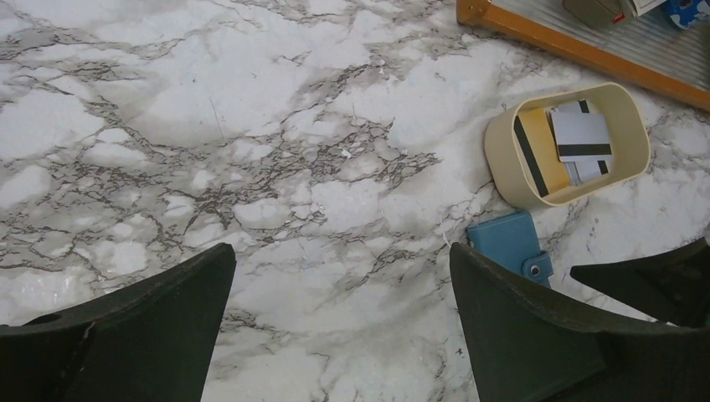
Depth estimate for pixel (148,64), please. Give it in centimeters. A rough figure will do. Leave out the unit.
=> 25
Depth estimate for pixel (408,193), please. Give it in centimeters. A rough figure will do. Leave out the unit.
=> 31
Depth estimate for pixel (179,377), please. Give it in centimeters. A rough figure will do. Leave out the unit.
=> 10
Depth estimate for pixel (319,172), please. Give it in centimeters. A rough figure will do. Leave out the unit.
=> 29
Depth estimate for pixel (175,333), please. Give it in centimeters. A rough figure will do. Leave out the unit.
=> 10
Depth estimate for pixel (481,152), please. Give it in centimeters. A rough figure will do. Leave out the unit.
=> 35
